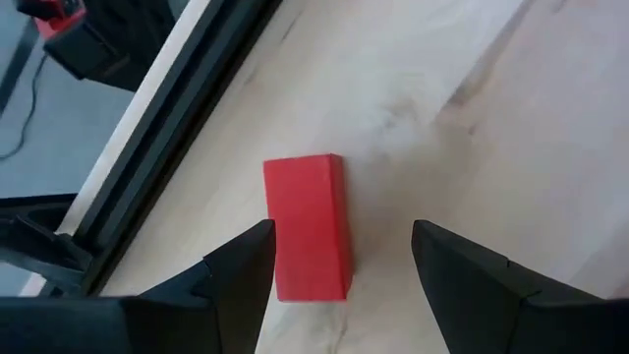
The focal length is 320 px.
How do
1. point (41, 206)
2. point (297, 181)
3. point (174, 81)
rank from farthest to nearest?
1. point (41, 206)
2. point (174, 81)
3. point (297, 181)

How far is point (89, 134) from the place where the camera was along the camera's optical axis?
124.5cm

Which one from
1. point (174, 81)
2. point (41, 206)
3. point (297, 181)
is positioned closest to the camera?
point (297, 181)

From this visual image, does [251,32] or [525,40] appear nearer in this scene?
[525,40]

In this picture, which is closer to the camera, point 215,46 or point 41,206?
point 215,46

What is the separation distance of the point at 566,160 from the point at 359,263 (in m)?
0.102

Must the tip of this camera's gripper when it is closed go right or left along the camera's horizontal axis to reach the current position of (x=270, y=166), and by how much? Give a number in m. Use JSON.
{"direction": "left", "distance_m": 0.030}

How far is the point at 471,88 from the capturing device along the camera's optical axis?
143 millimetres

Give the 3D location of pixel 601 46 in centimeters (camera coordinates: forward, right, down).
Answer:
(13.1, 11.8, -5.5)

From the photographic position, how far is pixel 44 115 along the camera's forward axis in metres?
1.292

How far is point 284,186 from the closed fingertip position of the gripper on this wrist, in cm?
3.7

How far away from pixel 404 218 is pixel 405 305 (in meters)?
0.042

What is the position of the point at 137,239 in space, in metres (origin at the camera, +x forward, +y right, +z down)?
(0.184, -0.105, 0.035)

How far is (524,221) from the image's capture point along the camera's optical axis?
0.460 ft

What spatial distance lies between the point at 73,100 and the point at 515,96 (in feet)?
5.143

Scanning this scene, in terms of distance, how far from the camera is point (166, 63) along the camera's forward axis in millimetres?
157

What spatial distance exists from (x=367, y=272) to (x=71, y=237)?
0.159 meters

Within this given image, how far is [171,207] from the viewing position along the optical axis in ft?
0.586

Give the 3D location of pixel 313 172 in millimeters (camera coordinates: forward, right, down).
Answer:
(131, -2, -3)

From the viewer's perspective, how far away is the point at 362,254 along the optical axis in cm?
15.6

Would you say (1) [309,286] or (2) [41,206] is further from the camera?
(2) [41,206]

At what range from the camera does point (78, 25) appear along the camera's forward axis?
0.720 m

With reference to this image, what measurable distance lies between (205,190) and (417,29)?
0.134 metres

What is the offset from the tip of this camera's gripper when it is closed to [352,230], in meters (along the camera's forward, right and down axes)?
(0.047, 0.007, 0.006)

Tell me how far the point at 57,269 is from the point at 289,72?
0.156m

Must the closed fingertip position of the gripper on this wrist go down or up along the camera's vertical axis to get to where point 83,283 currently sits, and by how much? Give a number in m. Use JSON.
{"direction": "down", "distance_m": 0.038}

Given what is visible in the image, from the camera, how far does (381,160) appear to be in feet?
0.500
